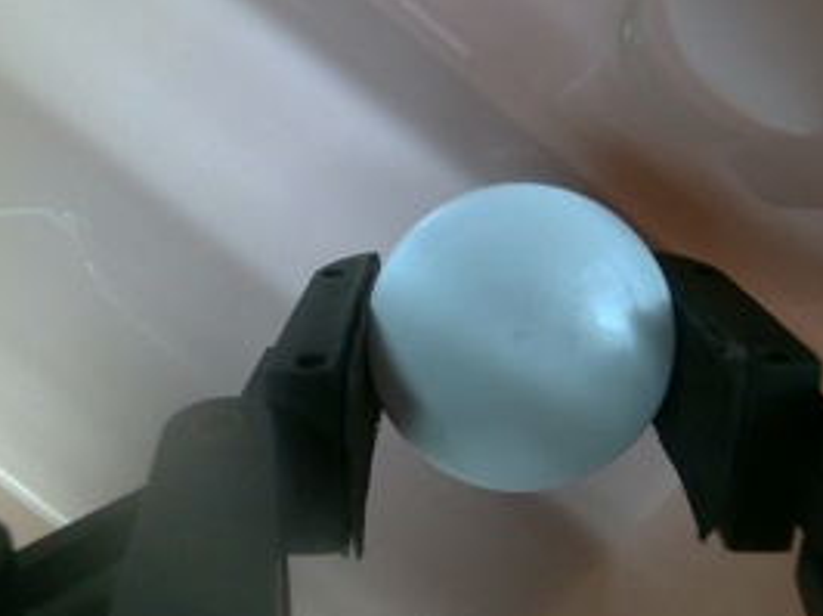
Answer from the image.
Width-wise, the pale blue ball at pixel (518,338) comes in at 0.04m.
